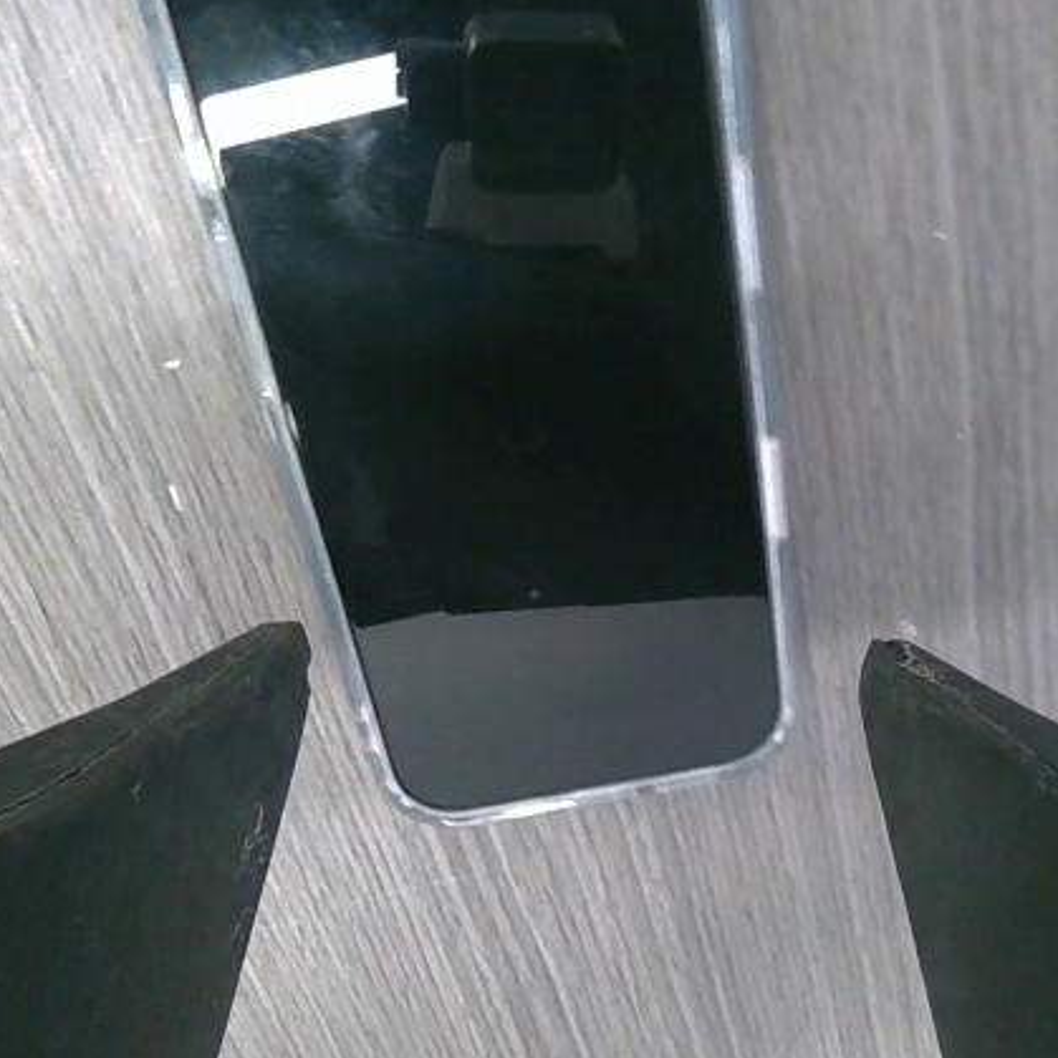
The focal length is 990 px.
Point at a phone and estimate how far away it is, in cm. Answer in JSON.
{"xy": [468, 150], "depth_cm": 13.4}
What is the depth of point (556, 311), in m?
0.143
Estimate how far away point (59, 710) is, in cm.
17.2
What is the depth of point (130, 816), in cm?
9.5
